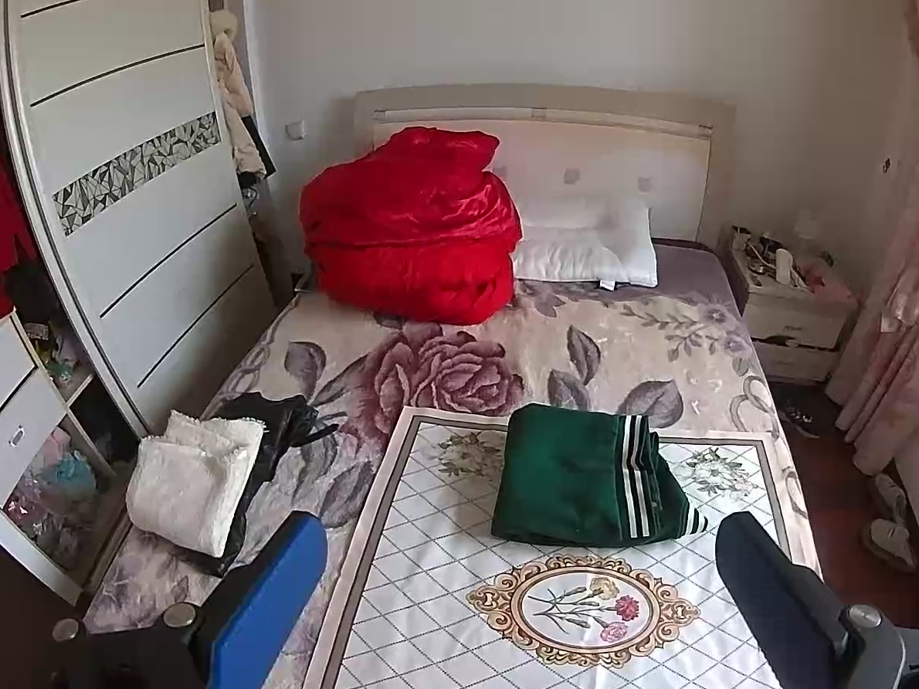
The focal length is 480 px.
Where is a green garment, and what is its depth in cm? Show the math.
Position in the image: (589, 480)
Opposite edges: (503, 470), (681, 490)
Span in pixels = sqrt((681 - 503)**2 + (490 - 470)**2) = 179 px
Physical span ~ 37.8 cm
Distance from the camera = focal length * physical span / span in pixels = 480 * 37.8 / 179 = 101.4 cm
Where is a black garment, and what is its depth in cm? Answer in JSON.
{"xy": [289, 421], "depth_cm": 103.1}
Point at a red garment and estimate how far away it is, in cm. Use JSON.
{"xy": [408, 229], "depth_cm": 129.7}
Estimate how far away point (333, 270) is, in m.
1.359
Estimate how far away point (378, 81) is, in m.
1.642
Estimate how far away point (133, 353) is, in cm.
124.9
